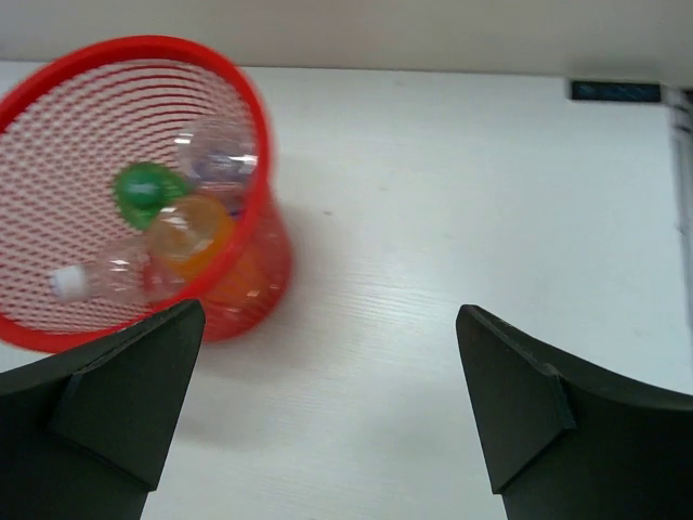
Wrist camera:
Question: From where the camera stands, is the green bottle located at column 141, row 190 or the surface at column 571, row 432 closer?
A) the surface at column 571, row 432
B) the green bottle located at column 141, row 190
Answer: A

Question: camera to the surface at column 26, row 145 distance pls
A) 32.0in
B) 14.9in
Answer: B

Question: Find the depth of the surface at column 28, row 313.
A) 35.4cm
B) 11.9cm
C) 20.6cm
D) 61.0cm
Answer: A

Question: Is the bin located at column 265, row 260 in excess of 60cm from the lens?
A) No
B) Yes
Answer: A

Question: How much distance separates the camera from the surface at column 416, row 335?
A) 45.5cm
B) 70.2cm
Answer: A

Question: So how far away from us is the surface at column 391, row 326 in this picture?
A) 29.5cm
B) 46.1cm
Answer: B

